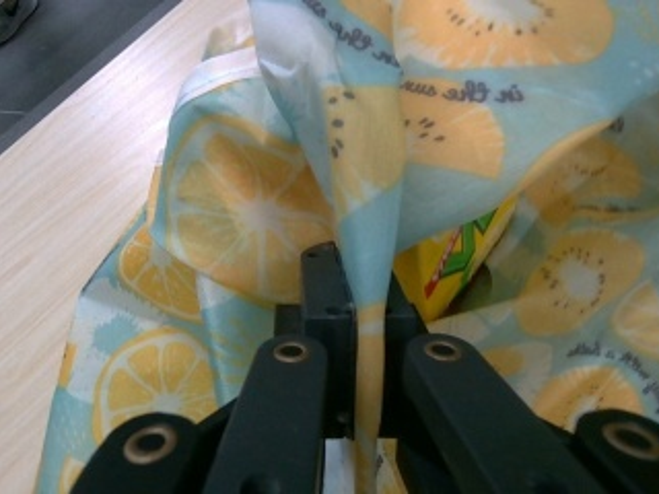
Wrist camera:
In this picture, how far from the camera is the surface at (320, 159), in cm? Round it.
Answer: 8
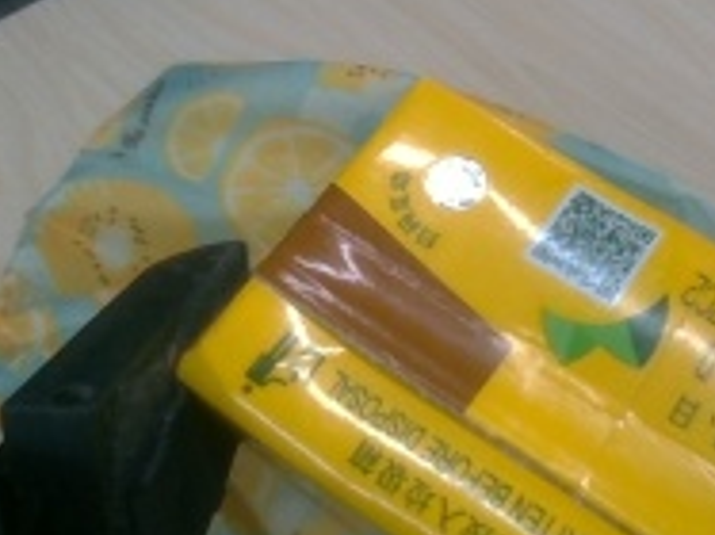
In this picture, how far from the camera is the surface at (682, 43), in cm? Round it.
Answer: 33
